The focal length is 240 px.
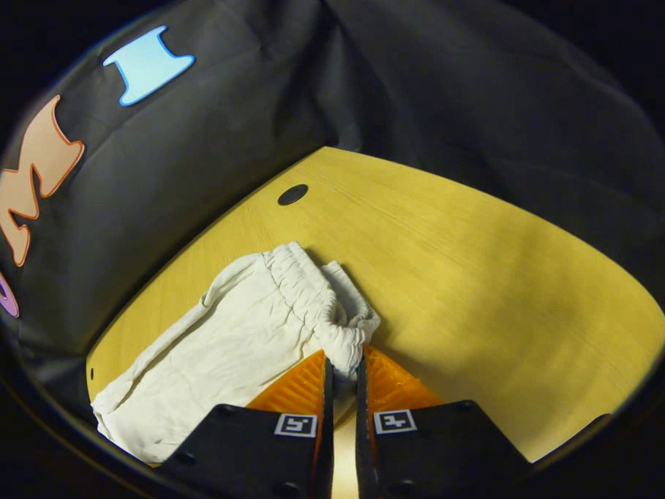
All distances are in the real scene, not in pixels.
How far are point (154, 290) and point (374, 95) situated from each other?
702 millimetres

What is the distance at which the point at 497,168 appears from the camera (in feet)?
0.993

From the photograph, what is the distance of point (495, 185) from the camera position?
31.8 cm

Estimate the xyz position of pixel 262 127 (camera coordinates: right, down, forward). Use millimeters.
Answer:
(-146, -282, 403)

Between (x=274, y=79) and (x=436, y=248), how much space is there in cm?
47.8

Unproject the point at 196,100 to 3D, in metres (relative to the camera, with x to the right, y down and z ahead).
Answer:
(-0.266, -0.324, 0.303)

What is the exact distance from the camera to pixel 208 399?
0.471 feet

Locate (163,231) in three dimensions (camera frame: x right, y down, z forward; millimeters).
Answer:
(-368, -45, 410)

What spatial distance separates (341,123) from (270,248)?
15.87 inches

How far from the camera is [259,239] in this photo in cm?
31.8

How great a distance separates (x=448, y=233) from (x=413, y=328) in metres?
0.103

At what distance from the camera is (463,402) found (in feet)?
0.195

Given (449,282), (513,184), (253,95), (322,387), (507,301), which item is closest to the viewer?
(322,387)

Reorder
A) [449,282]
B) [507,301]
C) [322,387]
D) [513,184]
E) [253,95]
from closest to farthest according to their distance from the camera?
[322,387]
[507,301]
[449,282]
[513,184]
[253,95]

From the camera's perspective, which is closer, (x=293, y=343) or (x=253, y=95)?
(x=293, y=343)

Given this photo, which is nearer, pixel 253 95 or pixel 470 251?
pixel 470 251

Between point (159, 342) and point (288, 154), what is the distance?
0.468 m

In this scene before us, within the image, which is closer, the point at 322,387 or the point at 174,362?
the point at 322,387

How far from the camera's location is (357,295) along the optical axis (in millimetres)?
171

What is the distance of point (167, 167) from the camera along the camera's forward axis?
346 mm

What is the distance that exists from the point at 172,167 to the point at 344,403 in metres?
0.490

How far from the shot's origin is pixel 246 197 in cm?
47.2

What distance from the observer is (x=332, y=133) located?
494mm
